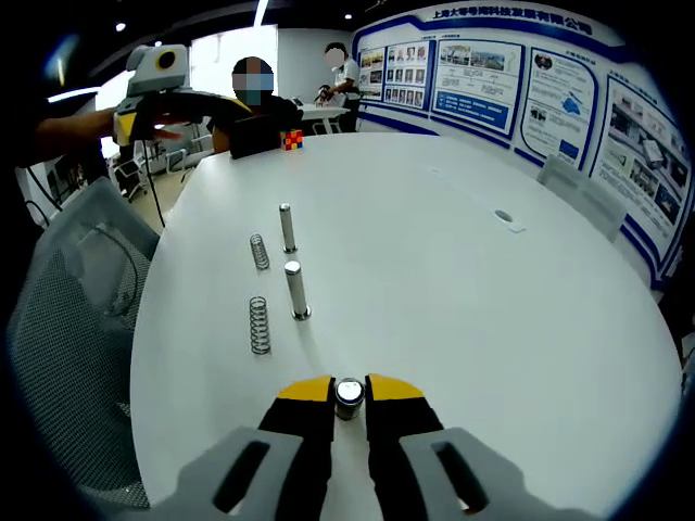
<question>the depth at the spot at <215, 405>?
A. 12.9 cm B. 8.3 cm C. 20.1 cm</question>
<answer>A. 12.9 cm</answer>
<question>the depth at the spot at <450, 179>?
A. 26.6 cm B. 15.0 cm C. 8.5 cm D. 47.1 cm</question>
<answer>D. 47.1 cm</answer>
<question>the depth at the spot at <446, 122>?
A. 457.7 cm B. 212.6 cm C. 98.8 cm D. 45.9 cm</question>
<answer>B. 212.6 cm</answer>
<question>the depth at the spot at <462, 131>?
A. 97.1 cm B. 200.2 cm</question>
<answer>B. 200.2 cm</answer>
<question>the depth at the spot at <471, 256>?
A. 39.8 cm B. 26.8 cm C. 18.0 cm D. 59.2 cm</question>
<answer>B. 26.8 cm</answer>
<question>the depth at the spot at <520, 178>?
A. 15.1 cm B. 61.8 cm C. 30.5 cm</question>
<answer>B. 61.8 cm</answer>
